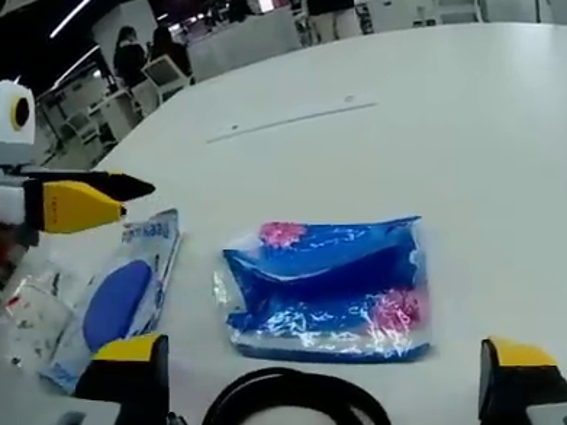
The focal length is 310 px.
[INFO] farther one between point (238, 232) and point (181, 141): point (181, 141)
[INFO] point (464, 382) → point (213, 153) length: 427 mm
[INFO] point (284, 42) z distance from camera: 981 mm
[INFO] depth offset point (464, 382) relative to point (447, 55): -362 mm
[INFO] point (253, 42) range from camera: 996 mm
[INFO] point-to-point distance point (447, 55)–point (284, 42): 664 mm
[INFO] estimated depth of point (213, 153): 453 mm
